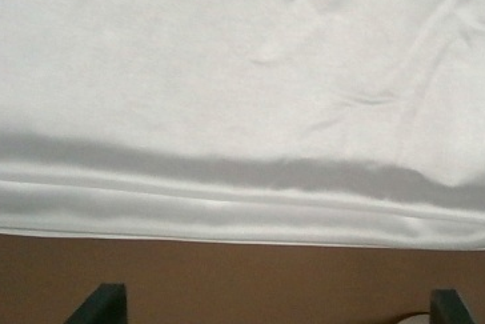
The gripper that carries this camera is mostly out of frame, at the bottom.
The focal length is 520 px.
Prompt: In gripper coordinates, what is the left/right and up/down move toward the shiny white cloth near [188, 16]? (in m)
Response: Move 0.089 m left and 0.120 m up.

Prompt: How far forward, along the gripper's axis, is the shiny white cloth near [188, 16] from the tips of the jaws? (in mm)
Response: 260 mm from the fingertips.

